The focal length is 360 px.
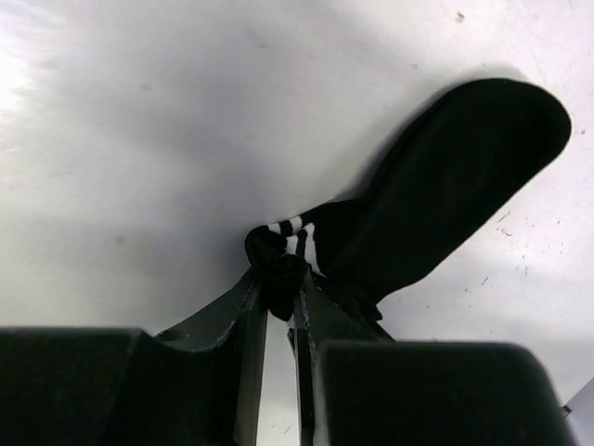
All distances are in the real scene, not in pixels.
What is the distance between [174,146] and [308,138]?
4.6cm

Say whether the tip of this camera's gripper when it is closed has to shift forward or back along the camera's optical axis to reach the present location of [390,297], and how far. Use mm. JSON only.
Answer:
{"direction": "forward", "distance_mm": 57}

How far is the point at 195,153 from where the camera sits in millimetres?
117

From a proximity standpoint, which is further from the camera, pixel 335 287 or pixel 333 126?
pixel 335 287

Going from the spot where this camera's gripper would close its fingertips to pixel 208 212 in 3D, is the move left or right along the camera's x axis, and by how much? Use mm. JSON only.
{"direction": "left", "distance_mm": 25}

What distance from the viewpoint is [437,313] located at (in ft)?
0.78

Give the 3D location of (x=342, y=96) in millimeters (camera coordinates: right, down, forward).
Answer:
(17, -45, 127)

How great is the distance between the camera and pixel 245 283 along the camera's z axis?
0.11 metres

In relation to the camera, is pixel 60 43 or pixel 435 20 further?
pixel 435 20

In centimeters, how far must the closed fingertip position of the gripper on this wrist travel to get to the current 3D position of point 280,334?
5.0

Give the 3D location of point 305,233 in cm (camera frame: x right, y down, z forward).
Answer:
(0.4, 0.3, 15.3)

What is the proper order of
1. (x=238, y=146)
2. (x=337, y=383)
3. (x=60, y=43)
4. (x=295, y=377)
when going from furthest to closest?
(x=295, y=377) → (x=238, y=146) → (x=60, y=43) → (x=337, y=383)

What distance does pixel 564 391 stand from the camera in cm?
50.1

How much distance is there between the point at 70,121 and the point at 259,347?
0.08 meters

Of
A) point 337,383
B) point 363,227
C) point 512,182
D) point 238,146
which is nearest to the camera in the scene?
point 337,383

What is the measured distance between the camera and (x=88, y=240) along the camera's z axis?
0.385 ft

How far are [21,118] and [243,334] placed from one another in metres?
0.08

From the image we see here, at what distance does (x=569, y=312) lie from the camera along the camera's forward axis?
341 mm

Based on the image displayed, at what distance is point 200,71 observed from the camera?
4.12 inches

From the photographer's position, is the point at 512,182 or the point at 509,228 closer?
the point at 512,182

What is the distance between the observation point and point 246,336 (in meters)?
0.08

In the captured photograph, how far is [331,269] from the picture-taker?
0.549ft

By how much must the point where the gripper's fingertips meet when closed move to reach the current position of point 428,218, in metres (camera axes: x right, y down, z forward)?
(0.069, -0.021, 0.023)

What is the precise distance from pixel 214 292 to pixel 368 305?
0.259 ft

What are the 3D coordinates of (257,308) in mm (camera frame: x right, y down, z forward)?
(-11, 23, 103)

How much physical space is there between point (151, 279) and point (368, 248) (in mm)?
93

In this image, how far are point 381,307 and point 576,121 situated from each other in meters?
0.14
